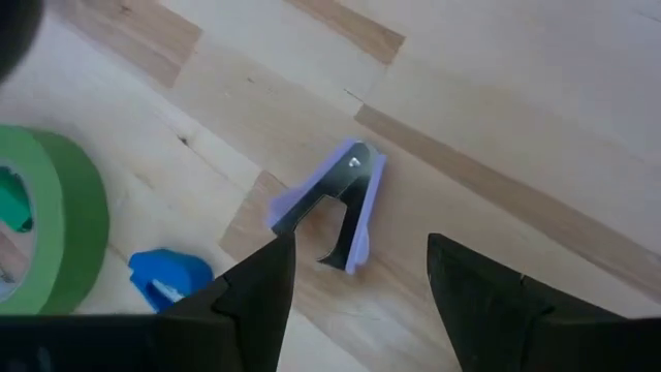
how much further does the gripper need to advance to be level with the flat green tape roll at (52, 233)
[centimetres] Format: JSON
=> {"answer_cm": 5.5}
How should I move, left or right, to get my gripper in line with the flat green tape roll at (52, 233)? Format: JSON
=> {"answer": "left"}
